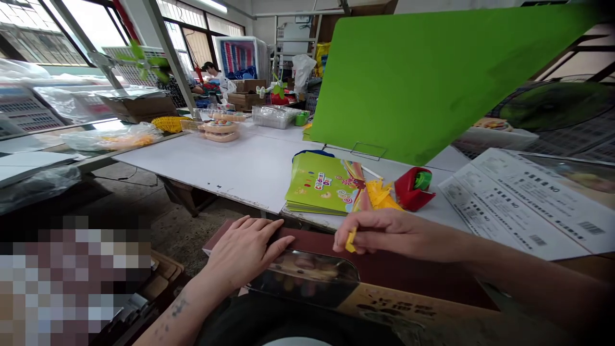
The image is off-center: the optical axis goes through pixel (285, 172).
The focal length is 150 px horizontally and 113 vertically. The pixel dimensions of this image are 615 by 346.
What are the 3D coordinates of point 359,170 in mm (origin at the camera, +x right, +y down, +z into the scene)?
(321, -9, 652)

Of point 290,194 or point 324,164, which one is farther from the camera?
point 324,164

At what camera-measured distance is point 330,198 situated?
0.489 metres

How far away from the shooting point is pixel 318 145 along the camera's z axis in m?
0.858

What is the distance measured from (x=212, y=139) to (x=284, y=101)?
132.2 centimetres

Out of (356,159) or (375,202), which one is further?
(356,159)

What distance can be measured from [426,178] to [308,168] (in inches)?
15.48

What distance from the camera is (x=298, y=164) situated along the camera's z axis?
0.655 m

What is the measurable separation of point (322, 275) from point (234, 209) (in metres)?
1.052

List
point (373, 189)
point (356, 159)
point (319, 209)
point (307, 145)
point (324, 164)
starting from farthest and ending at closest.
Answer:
point (307, 145) > point (356, 159) > point (324, 164) > point (373, 189) > point (319, 209)

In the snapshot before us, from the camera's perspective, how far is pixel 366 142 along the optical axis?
76.1cm

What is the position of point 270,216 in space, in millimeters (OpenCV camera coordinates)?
(-72, 269, 684)

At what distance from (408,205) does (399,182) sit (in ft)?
0.438

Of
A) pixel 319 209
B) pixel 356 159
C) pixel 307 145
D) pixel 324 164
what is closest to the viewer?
pixel 319 209

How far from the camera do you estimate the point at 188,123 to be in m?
0.806

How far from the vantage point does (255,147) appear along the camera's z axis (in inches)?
31.43

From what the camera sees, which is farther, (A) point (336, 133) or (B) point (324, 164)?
(A) point (336, 133)

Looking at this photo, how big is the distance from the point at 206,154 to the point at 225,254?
0.635 meters

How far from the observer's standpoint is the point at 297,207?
0.455m

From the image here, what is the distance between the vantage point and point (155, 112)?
42.04 inches

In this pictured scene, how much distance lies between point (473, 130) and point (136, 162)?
2.039 meters

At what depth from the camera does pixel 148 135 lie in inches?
30.11

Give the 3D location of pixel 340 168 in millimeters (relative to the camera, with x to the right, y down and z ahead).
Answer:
(236, -19, 645)
